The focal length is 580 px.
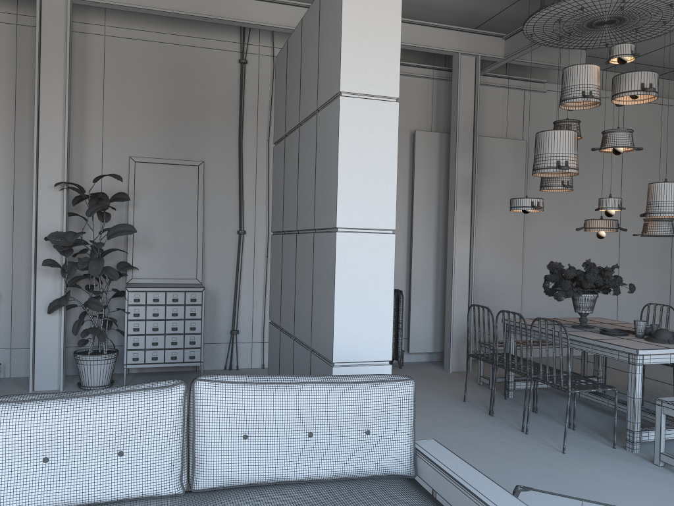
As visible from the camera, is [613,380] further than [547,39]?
Yes

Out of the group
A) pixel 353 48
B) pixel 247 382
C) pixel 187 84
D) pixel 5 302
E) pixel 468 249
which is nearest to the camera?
pixel 247 382

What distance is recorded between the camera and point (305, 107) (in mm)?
4330

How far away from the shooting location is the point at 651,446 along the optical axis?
4583mm

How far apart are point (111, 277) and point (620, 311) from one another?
709 cm

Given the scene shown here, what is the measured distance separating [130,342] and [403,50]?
17.1ft

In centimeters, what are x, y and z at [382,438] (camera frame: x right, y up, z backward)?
(20, -82, -259)

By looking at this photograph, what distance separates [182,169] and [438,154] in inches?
126

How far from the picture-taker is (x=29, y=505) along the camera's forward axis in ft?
6.93

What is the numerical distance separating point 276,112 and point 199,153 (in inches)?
71.1

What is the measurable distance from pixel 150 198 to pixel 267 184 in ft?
4.48

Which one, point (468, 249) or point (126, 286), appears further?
point (468, 249)

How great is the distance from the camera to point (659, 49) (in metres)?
8.07

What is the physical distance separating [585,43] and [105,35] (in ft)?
16.9

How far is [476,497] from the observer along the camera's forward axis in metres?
2.18

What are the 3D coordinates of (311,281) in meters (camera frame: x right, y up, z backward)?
(-0.18, -0.19, -4.07)

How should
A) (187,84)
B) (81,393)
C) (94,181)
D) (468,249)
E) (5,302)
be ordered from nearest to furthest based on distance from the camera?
(81,393) → (94,181) → (5,302) → (187,84) → (468,249)

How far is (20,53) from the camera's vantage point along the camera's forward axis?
6224 millimetres

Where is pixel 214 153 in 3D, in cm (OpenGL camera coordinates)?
(-144, 116, -685)

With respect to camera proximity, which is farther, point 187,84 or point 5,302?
point 187,84

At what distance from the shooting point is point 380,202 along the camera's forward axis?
3.61 meters

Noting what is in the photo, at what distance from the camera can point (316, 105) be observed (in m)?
4.03

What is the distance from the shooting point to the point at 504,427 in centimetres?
497
